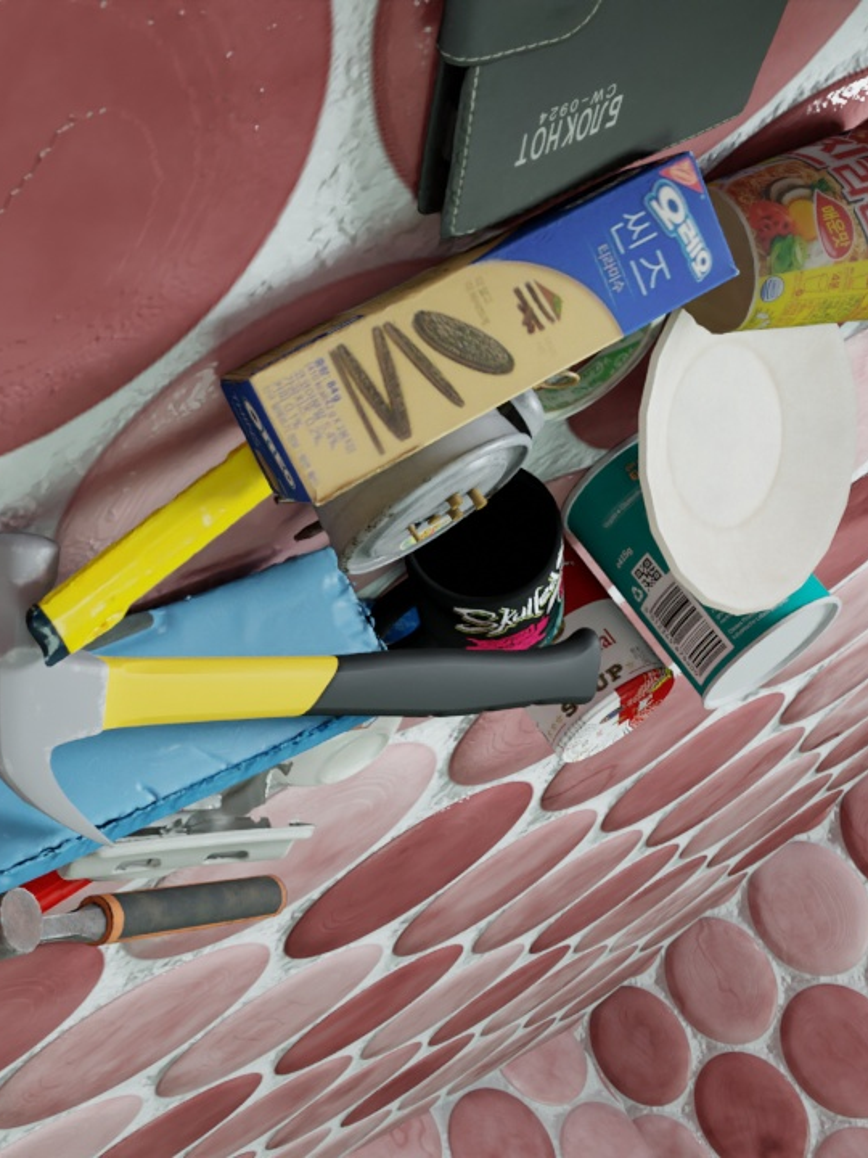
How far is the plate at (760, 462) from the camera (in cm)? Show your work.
Edges: (746, 332), (746, 614)
Physical size ≈ 15.1 cm
Apparent size = 614 - 332 = 282 px
Focal length ≈ 1470 px
Distance from the camera = focal length × physical size / apparent size = 1470 × 15.1 / 282 = 78.7 cm
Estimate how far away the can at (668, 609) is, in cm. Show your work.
Edges: (603, 459), (783, 667)
Physical size ≈ 16.5 cm
Apparent size = √((783 - 603)² + (667 - 459)²) = 275 px
Distance from the camera = focal length × physical size / apparent size = 1470 × 16.5 / 275 = 88.2 cm
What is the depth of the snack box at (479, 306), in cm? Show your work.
Edges: (250, 450), (714, 205)
Physical size ≈ 20.9 cm
Apparent size = √((714 - 250)² + (450 - 205)²) = 525 px
Distance from the camera = focal length × physical size / apparent size = 1470 × 20.9 / 525 = 58.5 cm
